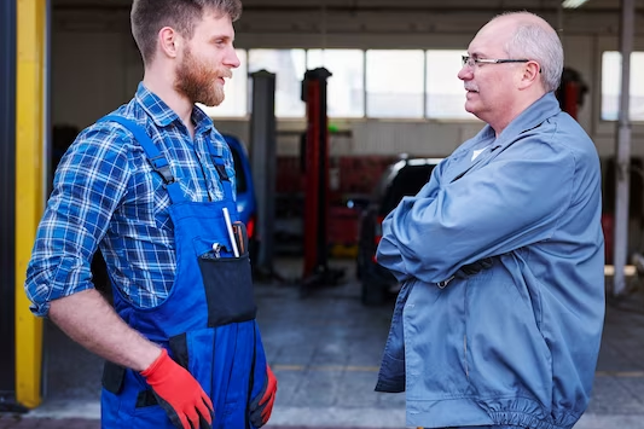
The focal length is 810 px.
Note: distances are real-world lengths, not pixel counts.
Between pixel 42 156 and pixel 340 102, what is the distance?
15381 millimetres

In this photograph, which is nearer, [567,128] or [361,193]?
[567,128]

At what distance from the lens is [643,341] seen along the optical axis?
7774 millimetres

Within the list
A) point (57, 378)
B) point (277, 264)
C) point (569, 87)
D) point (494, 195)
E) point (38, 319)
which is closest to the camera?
point (494, 195)

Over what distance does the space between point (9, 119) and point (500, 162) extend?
409cm

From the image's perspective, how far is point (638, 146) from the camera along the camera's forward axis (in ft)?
61.3

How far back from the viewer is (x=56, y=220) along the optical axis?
1.95m

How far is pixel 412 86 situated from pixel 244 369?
60.7 feet

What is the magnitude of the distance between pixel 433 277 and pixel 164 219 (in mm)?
689

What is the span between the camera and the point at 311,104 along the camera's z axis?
11.7 m

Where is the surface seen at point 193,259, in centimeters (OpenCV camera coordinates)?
(-32, 11, 205)

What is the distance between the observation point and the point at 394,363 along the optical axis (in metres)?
2.25

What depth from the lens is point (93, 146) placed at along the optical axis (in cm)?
200

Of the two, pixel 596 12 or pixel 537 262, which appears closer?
pixel 537 262

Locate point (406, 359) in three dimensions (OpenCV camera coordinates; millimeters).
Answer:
(220, 376, 2109)

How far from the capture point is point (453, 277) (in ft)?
6.88

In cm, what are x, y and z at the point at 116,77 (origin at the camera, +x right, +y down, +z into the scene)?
(-488, -325, 1941)

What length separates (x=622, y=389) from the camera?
5.88 meters

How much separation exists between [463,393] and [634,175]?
16.2 meters

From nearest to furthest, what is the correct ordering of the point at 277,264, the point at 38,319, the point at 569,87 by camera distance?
the point at 38,319, the point at 569,87, the point at 277,264

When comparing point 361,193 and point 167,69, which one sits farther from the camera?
point 361,193

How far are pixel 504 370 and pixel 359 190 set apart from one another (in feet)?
55.1

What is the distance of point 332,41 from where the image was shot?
19.2 m
